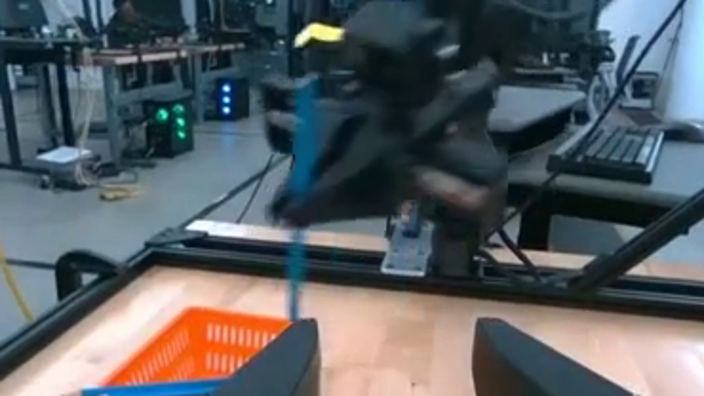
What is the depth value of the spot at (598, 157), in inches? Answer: Roughly 39.1 inches
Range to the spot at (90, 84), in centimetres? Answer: Roughly 462.1 centimetres
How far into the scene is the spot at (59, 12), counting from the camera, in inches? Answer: Roughly 166.4 inches
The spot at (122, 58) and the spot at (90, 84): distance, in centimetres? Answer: Roughly 35.7 centimetres
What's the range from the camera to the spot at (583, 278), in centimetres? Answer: Roughly 67.2 centimetres
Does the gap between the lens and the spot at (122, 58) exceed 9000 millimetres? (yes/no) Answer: No
